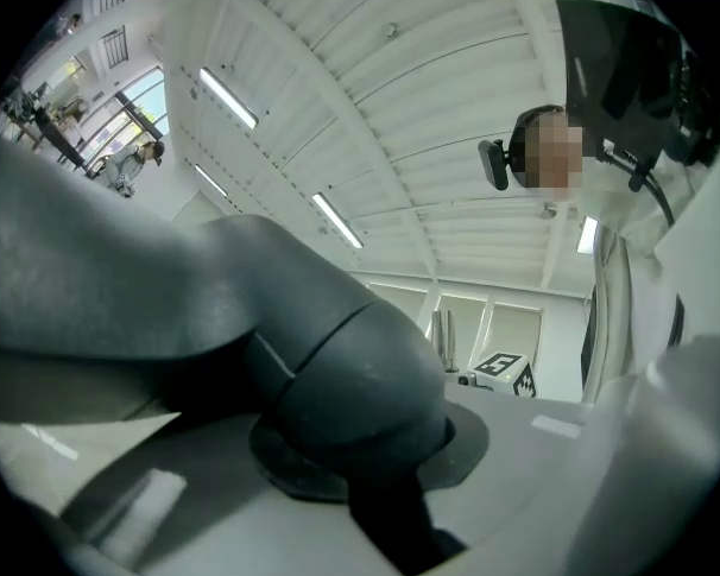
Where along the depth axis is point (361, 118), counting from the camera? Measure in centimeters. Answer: 132.8 cm.
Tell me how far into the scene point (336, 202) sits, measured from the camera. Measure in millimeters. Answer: 2645 mm.
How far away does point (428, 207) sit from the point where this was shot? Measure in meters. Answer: 1.935 m.
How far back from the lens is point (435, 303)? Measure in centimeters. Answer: 282.9 cm.
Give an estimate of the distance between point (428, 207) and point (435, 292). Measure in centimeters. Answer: 149.3 cm.
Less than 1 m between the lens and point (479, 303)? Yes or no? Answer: No.
